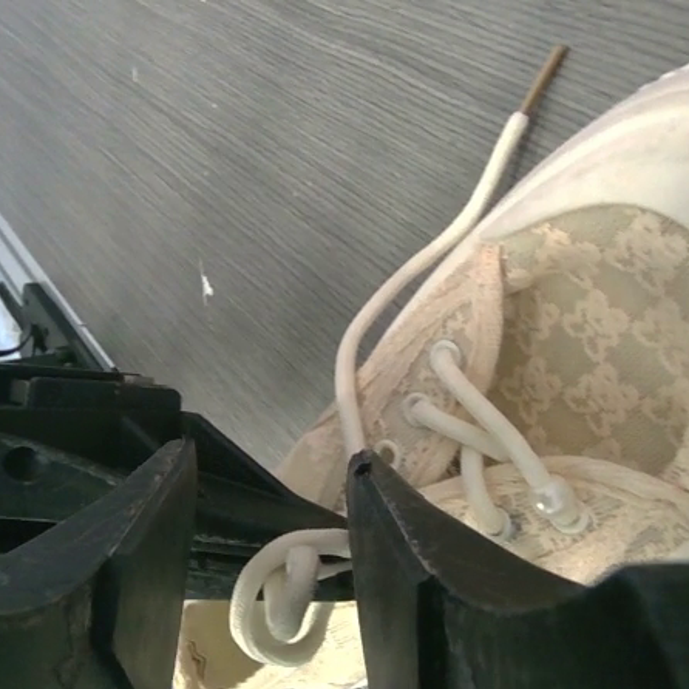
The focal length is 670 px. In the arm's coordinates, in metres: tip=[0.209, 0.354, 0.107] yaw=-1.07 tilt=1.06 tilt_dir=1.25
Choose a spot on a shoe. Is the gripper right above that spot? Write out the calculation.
Shoe: pixel (660, 343)
Where the gripper would land: (391, 430)
Gap right in the picture ~ 0.058 m
Gap up in the picture ~ 0.026 m
Picture right, in the arm's axes = (cos(yaw), sin(yaw)) = (cos(-1.07), sin(-1.07)) = (0.480, -0.877)
Picture up, in the arm's axes = (-sin(yaw), cos(yaw)) = (0.877, 0.480)
Move = gap right * picture right + gap up * picture up = 0.058 * (0.480, -0.877) + 0.026 * (0.877, 0.480) = (0.051, -0.038) m
Goal = tip + move = (0.209, 0.354) + (0.051, -0.038) = (0.260, 0.316) m
Distance to move = sqrt(0.051**2 + (-0.038)**2) = 0.064 m
Lined up (within 0.02 m)? 0.064 >= 0.02, so no
